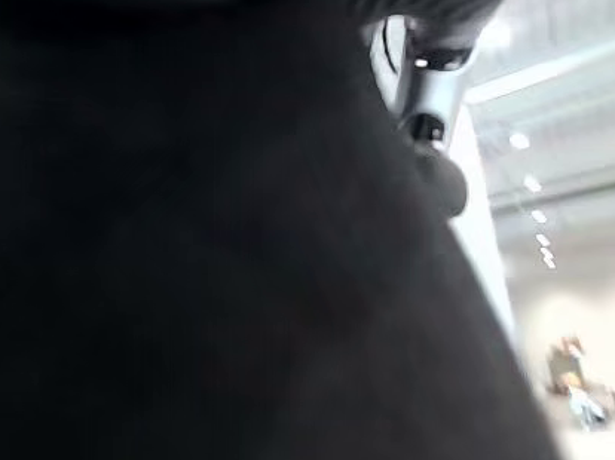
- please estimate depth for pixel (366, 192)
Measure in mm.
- Roughly 64 millimeters.
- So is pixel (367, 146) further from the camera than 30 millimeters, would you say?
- Yes.
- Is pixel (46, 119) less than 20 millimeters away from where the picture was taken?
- No.
